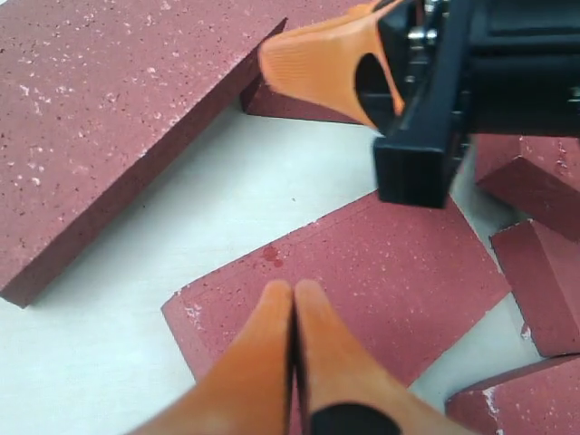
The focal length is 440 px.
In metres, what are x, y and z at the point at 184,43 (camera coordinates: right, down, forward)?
(-0.064, -0.095, 0.277)

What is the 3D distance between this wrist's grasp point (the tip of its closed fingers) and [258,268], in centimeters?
14.5

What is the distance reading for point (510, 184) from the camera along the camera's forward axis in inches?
16.17

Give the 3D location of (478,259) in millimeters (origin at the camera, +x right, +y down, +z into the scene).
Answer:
(150, 49, 355)

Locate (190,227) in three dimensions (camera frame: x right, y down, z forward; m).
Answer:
(-0.069, 0.021, 0.317)

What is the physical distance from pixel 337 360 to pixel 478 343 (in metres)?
0.36

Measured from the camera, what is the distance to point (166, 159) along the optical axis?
27.7cm

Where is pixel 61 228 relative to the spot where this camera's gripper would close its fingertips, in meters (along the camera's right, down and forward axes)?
(-0.109, -0.017, 0.093)

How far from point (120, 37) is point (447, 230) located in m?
0.27

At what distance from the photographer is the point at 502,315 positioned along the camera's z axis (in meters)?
0.41

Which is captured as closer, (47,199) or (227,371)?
(227,371)

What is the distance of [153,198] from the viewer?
315 mm

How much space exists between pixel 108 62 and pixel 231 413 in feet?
0.79

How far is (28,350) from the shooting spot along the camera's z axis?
0.813ft

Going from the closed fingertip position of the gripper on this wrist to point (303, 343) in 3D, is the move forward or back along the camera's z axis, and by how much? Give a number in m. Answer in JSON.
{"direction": "back", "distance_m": 0.032}

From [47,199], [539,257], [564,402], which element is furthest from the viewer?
[539,257]

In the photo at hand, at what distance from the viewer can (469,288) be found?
0.34 meters

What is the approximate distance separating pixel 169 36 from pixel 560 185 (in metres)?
0.34

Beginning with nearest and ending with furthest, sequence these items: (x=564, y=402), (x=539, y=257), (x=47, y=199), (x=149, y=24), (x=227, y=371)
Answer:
(x=227, y=371)
(x=47, y=199)
(x=149, y=24)
(x=564, y=402)
(x=539, y=257)

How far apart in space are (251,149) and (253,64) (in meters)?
0.08

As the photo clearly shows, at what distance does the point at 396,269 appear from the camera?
12.27 inches

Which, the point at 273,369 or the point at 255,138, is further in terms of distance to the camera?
the point at 255,138

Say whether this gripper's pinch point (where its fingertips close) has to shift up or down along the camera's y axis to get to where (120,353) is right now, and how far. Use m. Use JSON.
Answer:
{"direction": "down", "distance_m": 0.061}

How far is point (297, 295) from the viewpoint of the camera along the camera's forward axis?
0.344 ft

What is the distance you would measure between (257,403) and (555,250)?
17.28 inches

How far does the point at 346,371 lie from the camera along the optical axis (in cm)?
7.5
